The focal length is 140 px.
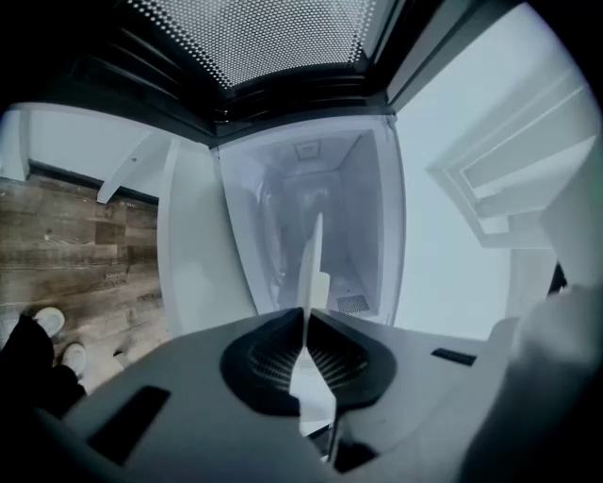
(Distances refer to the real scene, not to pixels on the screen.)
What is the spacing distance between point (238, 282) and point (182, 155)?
0.614 feet

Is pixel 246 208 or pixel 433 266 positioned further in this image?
pixel 433 266

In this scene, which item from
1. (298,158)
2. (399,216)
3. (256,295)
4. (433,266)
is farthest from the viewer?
(433,266)

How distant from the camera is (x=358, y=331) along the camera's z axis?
0.07m

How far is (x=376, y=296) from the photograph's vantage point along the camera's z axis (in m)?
0.21

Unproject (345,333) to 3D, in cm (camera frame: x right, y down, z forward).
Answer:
(2.3, 5.0, 6.6)

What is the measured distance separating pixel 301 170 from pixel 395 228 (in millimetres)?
272

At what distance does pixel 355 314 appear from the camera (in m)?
0.22

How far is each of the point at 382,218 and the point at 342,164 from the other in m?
0.19

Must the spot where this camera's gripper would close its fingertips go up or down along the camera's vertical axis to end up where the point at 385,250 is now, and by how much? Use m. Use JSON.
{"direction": "up", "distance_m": 0.039}

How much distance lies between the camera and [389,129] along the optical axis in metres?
0.13

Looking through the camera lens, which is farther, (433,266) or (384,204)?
(433,266)

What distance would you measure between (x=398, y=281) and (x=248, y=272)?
22.0 centimetres

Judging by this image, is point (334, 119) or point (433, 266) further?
point (433, 266)

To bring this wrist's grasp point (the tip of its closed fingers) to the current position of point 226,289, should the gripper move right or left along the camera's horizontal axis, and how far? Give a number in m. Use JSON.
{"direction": "left", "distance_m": 0.112}

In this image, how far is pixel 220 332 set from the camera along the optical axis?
0.06 meters

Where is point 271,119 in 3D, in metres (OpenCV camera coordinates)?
(-0.031, -0.126, 0.120)

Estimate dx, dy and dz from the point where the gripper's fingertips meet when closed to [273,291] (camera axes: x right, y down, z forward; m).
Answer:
(-0.055, 0.033, 0.118)

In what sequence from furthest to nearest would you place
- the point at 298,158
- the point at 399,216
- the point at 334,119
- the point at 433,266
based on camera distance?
the point at 433,266 → the point at 298,158 → the point at 399,216 → the point at 334,119

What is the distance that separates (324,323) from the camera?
0.267 ft

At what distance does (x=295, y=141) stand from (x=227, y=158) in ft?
0.29

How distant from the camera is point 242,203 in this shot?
0.17 m

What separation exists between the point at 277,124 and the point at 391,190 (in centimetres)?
15.6

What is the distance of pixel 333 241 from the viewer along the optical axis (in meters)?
0.41

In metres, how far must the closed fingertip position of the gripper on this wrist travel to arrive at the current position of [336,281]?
0.22

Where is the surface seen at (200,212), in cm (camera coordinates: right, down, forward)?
(-11.8, -3.2, 14.3)

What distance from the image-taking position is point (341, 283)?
0.990 ft
